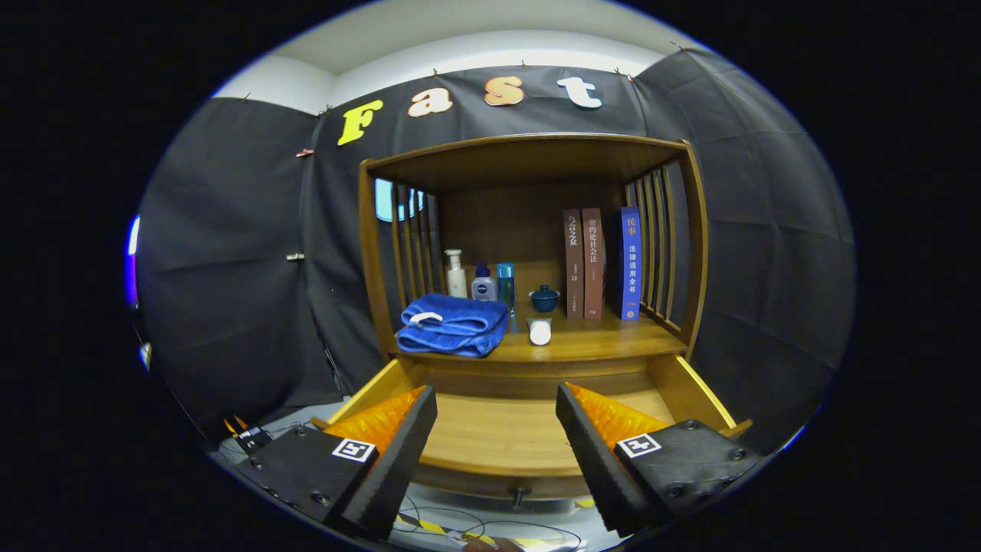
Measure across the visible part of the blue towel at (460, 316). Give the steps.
Actual size ≈ 17.0 cm
Edge pixels: (405, 309), (499, 321)
Size in pixels = √((499 - 405)² + (321 - 309)²) = 95 px
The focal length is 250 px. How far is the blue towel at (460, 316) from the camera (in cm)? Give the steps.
Distance from the camera = focal length × actual size / size in pixels = 250 × 17.0 / 95 = 44.7 cm
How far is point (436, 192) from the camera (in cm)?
62.3
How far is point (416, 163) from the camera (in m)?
0.359
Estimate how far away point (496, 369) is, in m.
0.493
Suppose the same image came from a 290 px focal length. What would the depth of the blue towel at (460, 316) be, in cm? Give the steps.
Distance from the camera = focal length × actual size / size in pixels = 290 × 17.0 / 95 = 51.9 cm
